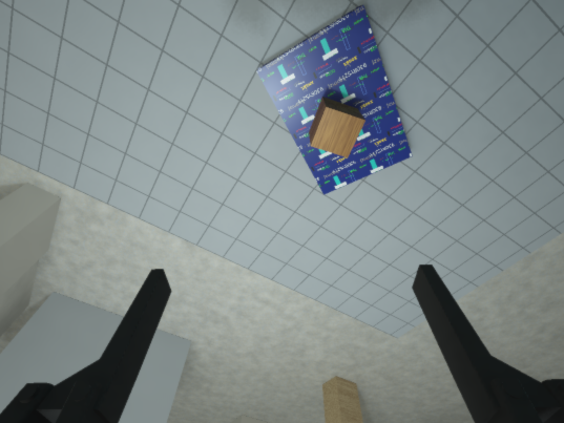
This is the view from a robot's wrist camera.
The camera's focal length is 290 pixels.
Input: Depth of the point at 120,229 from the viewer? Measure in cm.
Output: I'd say 130.5cm.
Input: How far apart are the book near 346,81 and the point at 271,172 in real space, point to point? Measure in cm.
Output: My estimate is 16.5cm.
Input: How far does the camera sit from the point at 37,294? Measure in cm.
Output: Its depth is about 158.1cm.
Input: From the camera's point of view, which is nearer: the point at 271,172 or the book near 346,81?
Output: The book near 346,81 is the nearer one.
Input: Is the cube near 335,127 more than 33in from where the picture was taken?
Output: No
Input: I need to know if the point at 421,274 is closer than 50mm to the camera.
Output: No
